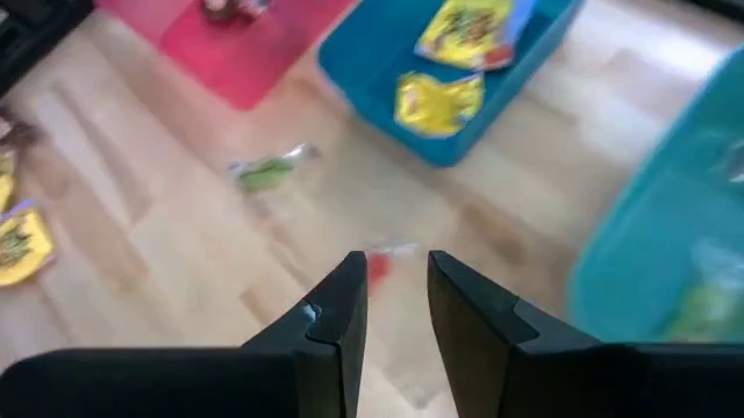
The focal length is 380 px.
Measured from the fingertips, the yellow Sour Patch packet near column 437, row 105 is 21.1 centimeters away.
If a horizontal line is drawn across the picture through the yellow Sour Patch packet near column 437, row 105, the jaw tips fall below it.
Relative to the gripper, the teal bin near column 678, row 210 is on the right.
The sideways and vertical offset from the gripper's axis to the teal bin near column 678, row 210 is 19.0 centimeters right and 3.2 centimeters down.
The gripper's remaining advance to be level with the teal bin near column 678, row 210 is 13.3 centimeters.
